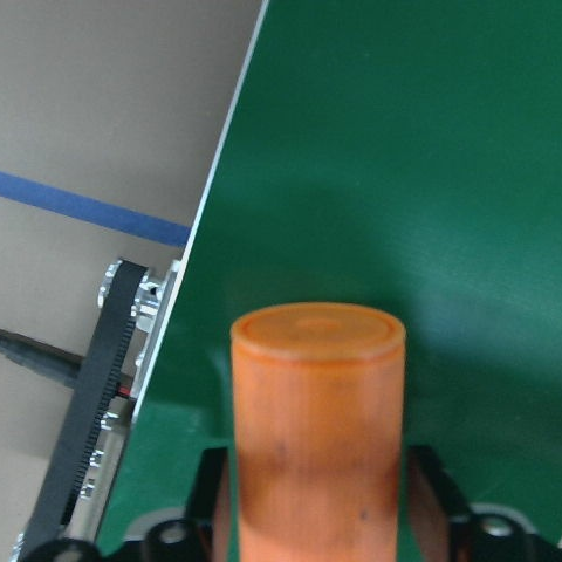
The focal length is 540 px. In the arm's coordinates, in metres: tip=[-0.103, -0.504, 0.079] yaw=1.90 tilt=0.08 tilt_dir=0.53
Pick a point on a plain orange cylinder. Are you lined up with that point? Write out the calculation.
Plain orange cylinder: pixel (315, 365)
Spot straight below the gripper: (315, 477)
Gap right in the image: about -0.002 m
Gap up in the image: about 0.045 m
Image right, in the arm's axes = (cos(yaw), sin(yaw)) = (cos(1.90), sin(1.90)) = (-0.323, 0.946)
Image up, in the arm's axes = (-sin(yaw), cos(yaw)) = (-0.946, -0.323)
Move = gap right * image right + gap up * image up = -0.002 * (-0.323, 0.946) + 0.045 * (-0.946, -0.323) = (-0.042, -0.016) m
New position = tip + move = (-0.103, -0.504) + (-0.042, -0.016) = (-0.145, -0.520) m
Length of the move = sqrt((-0.042)^2 + (-0.016)^2) = 0.045 m
Lined up (within 0.02 m)? 0.045 >= 0.02, so no
